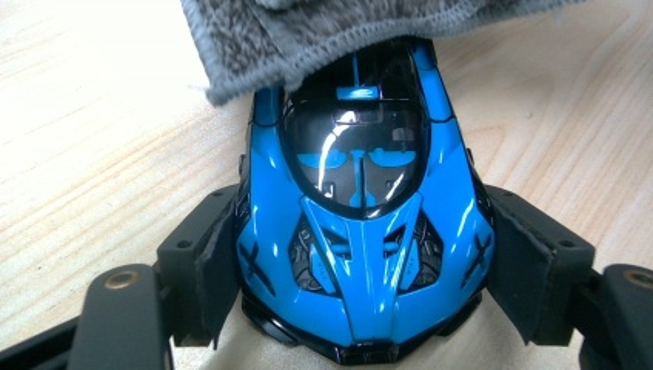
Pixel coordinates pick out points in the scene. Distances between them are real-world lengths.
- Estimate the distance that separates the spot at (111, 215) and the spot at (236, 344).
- 62 mm
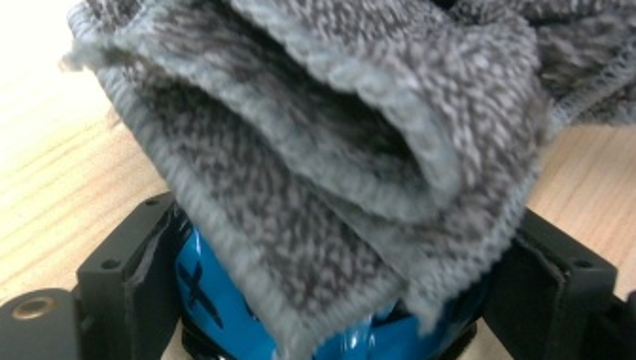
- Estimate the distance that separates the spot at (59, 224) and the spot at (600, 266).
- 122 mm
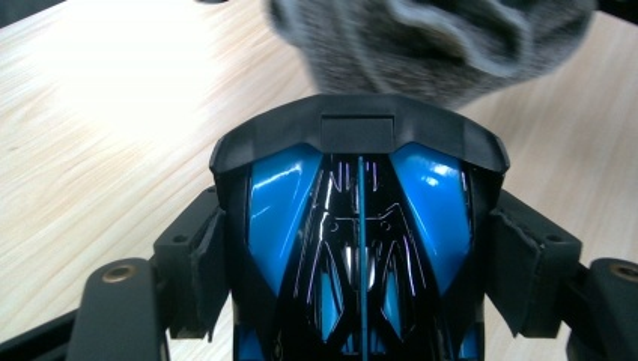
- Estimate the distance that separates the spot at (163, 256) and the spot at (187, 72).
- 242 mm
